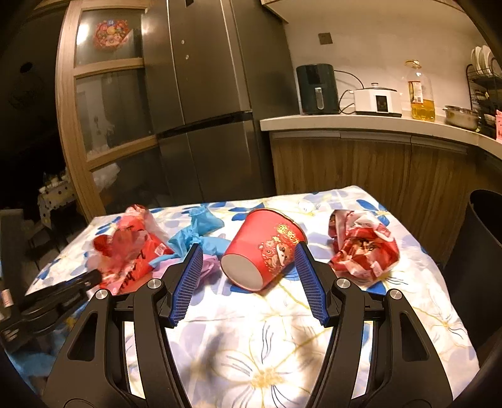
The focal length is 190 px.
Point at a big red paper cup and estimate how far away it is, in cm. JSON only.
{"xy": [260, 249], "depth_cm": 17.9}
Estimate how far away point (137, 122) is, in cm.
107.9
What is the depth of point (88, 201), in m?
0.814
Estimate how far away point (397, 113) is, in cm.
65.4
